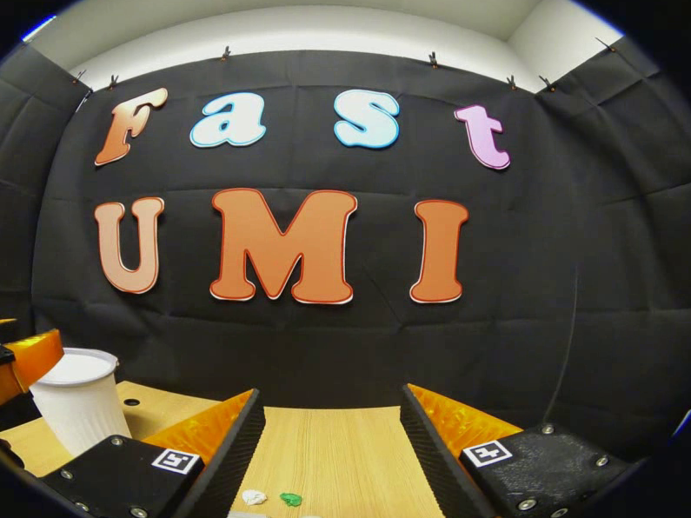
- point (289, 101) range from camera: 28 in
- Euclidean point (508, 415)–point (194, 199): 50 in
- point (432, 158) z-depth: 29 in
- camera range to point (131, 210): 25 in
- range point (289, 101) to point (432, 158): 18 in
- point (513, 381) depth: 28 in
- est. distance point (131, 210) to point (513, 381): 52 in
